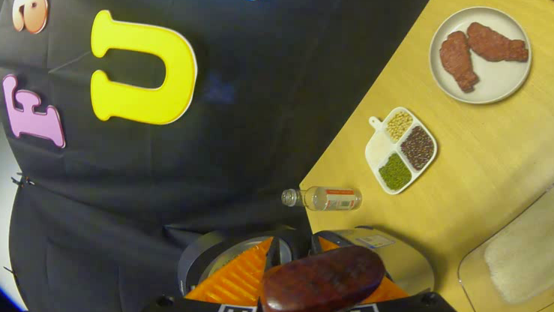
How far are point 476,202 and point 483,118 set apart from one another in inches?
6.23

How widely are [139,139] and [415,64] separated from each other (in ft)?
2.49

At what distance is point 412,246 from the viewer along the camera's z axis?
15.48 inches

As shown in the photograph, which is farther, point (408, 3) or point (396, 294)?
point (408, 3)

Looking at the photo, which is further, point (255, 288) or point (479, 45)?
point (479, 45)

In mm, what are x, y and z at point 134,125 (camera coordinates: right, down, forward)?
(-408, -89, 599)

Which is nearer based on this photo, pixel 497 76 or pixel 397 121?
pixel 497 76

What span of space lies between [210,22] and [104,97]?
35.8 centimetres

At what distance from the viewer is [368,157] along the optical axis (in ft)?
1.76

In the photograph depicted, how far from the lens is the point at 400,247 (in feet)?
1.09

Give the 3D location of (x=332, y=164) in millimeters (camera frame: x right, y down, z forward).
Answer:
(163, 30, 699)

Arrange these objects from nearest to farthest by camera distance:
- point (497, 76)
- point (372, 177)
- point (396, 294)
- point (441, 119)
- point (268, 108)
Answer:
point (396, 294) < point (497, 76) < point (441, 119) < point (372, 177) < point (268, 108)

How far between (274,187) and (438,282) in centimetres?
62.6

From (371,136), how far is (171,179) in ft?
2.09

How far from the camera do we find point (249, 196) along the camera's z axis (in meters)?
0.87

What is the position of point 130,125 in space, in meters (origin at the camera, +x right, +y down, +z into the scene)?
(-0.421, -0.090, 0.598)

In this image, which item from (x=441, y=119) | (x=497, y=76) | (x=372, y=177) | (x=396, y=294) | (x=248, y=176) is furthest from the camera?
(x=248, y=176)

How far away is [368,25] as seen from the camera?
46.6 cm

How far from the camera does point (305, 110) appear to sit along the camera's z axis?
2.077 ft

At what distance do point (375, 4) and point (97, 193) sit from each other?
118.0 centimetres

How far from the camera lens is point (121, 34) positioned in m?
0.41

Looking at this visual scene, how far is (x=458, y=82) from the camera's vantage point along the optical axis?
0.31 meters

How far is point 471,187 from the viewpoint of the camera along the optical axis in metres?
0.30
